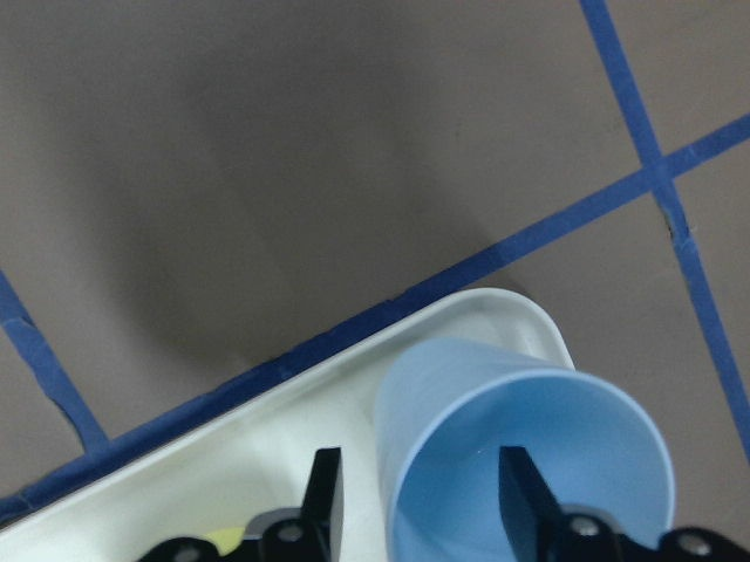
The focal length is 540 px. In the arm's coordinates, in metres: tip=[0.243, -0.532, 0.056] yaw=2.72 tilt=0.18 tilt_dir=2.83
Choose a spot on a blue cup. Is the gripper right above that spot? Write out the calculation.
Blue cup: at (457, 398)
Spot straight below the gripper: (386, 415)
Offset right in the picture ≈ 0.009 m
Offset up in the picture ≈ 0.026 m
Picture right, in the arm's axes = (cos(yaw), sin(yaw)) = (cos(2.72), sin(2.72)) = (-0.912, 0.409)
Picture up, in the arm's axes = (-sin(yaw), cos(yaw)) = (-0.409, -0.912)
Move = offset right * picture right + offset up * picture up = 0.009 * (-0.912, 0.409) + 0.026 * (-0.409, -0.912) = (-0.019, -0.020) m
New position = tip + move = (0.243, -0.532) + (-0.019, -0.020) = (0.224, -0.552) m
Length of the move = sqrt((-0.019)^2 + (-0.020)^2) = 0.028 m
Lined up (within 0.02 m)? 0.028 >= 0.02, so no
